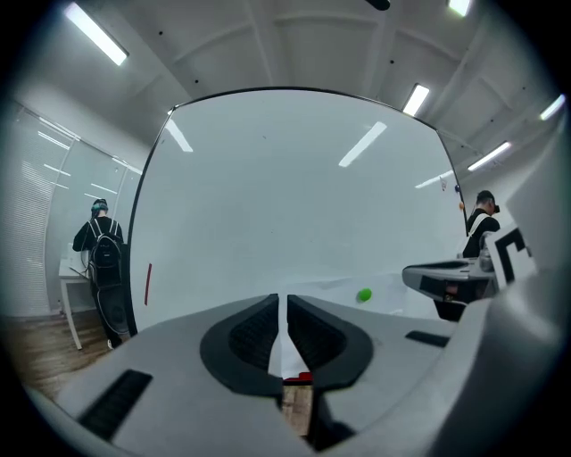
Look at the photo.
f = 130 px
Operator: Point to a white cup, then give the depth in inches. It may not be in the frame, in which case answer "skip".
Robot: skip
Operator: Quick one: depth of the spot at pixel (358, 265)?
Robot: The camera is 10.5 inches from the spot at pixel (358, 265).
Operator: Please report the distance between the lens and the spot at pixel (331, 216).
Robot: 11.2 inches, roughly.
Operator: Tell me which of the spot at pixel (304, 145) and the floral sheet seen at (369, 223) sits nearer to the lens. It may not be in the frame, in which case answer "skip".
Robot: skip
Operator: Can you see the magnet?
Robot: Yes
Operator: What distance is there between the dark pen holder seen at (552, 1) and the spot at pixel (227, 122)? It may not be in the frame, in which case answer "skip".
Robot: skip
